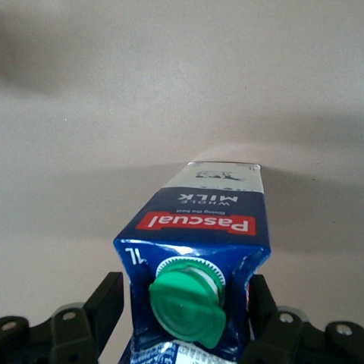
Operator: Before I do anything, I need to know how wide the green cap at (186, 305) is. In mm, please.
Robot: 33 millimeters
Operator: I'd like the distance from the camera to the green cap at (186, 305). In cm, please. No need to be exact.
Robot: 13 centimeters
